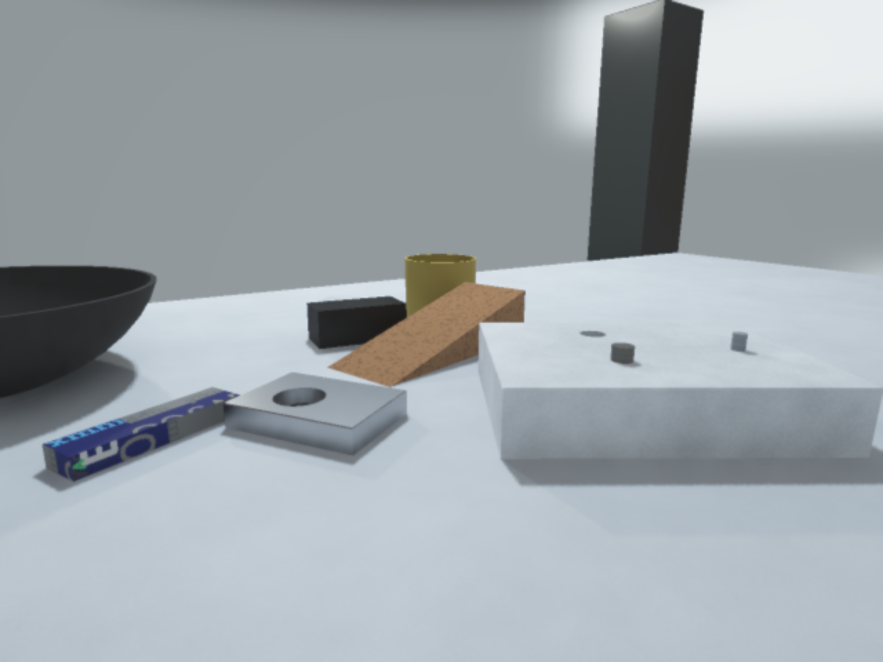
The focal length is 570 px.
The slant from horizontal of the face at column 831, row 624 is 0 deg.
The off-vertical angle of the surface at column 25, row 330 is 23 deg.
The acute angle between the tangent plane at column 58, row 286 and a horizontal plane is 59 deg.
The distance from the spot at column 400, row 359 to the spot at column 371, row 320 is 62 millimetres.
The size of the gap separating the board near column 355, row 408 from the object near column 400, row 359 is 28 millimetres.
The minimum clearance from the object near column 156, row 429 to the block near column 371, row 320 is 102 millimetres.
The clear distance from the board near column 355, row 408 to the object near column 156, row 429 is 4 millimetres.
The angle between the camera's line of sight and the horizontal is 14 deg.
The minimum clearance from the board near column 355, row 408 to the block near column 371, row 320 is 80 millimetres.
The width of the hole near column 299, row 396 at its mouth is 23 millimetres.
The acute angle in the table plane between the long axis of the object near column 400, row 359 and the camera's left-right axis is 50 deg.
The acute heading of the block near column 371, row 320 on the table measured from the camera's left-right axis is 26 deg.
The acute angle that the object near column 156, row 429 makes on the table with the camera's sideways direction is 58 deg.
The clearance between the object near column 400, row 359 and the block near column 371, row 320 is 8 millimetres.
